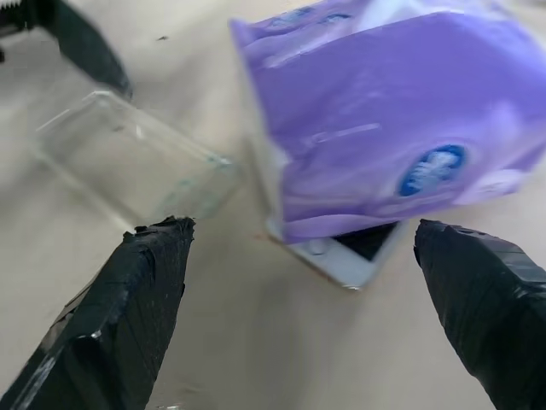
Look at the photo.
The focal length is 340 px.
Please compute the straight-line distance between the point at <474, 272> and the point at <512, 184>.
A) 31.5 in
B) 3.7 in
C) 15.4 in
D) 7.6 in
B) 3.7 in
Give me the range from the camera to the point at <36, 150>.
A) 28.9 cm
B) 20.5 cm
B) 20.5 cm
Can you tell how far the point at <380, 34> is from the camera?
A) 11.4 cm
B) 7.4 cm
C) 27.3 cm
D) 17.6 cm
A) 11.4 cm
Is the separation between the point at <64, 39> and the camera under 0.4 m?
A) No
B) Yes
B) Yes
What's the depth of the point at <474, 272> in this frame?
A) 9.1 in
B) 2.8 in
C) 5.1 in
B) 2.8 in
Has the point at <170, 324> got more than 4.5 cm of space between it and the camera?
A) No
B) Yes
B) Yes
